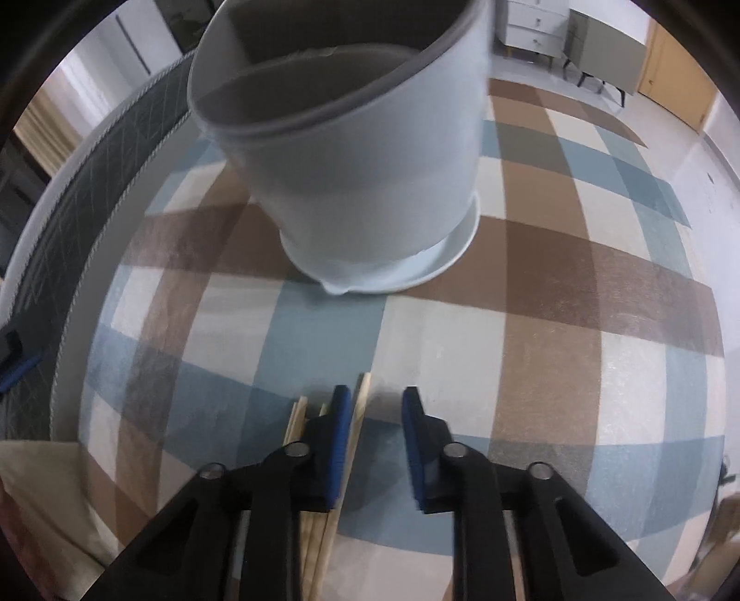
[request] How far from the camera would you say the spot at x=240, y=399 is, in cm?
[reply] 14.0
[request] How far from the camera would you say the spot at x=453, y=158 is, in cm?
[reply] 7.7
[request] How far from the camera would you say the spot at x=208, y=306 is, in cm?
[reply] 16.4
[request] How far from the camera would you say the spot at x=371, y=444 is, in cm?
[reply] 12.5
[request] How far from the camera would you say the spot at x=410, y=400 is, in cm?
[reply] 11.2
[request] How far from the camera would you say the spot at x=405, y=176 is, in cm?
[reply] 7.5
